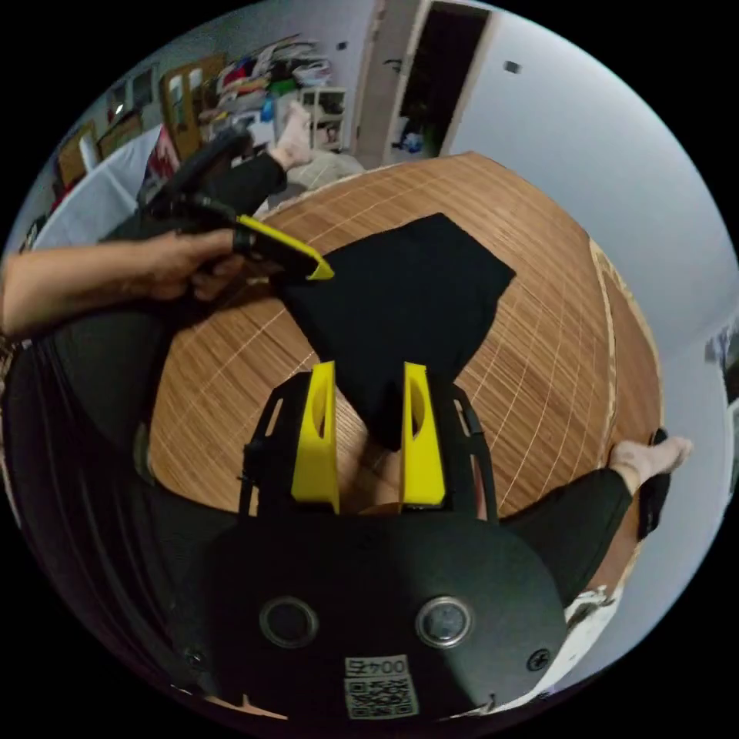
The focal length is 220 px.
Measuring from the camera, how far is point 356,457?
20.8 centimetres

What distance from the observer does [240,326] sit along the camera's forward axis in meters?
0.227

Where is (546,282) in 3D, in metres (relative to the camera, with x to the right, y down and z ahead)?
(0.391, -0.210, 0.358)

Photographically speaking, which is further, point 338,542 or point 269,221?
point 269,221

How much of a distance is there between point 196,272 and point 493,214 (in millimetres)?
640

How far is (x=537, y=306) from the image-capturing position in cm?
32.3

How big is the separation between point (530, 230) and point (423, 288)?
0.519m

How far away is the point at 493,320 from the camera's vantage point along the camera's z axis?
286 millimetres

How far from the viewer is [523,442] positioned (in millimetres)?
240

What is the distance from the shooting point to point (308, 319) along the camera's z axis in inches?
9.29

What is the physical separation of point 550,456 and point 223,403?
438mm

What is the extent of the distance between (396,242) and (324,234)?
0.369 ft

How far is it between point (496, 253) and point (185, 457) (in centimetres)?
60.3

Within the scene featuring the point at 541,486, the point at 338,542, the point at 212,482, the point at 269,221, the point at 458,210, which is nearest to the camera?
the point at 338,542

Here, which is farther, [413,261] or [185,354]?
[413,261]

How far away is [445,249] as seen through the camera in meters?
0.305

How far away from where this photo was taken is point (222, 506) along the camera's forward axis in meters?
0.172

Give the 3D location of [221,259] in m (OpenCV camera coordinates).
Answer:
(-0.149, -0.116, 0.164)

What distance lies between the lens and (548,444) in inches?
9.60

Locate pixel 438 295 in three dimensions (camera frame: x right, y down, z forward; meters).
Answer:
(0.091, -0.109, 0.271)

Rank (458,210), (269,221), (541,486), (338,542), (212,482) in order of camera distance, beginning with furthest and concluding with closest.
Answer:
(458,210) > (269,221) > (541,486) > (212,482) > (338,542)

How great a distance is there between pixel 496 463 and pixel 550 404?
0.142 metres

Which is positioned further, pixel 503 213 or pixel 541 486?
pixel 503 213
